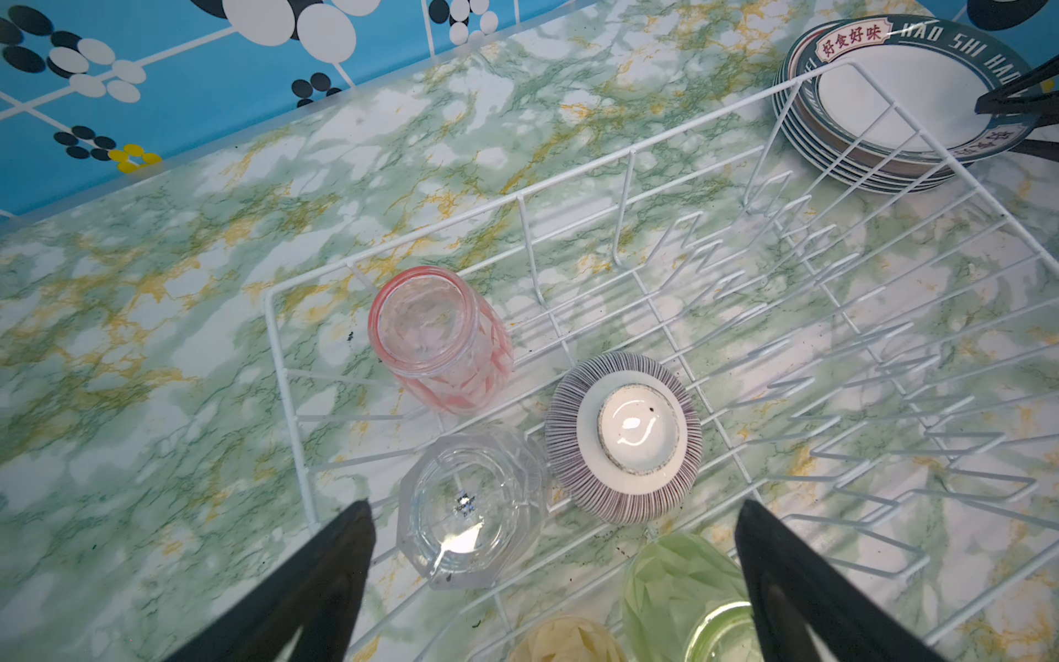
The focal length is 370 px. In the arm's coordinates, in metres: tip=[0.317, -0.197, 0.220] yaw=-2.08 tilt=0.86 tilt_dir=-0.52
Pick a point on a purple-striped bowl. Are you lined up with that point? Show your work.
Purple-striped bowl: pixel (624, 439)
Going straight down, the gripper lands at: (545, 489)
Error right in the picture ≈ 0.047 m
Error up in the picture ≈ 0.027 m
Picture right, in the arm's axes = (cos(yaw), sin(yaw)) = (cos(-2.08), sin(-2.08)) = (-0.487, -0.873)
Picture up, in the arm's axes = (-sin(yaw), cos(yaw)) = (0.873, -0.487)
Move = error right × picture right + error up × picture up = 0.047 × (-0.487, -0.873) + 0.027 × (0.873, -0.487) = (0.001, -0.054) m
Goal = tip + move = (0.317, -0.197) + (0.001, -0.054) = (0.318, -0.251) m
Length of the move = √(0.001² + (-0.054)²) = 0.054 m
Lined up (within 0.02 m)? 0.054 ≥ 0.02, so no
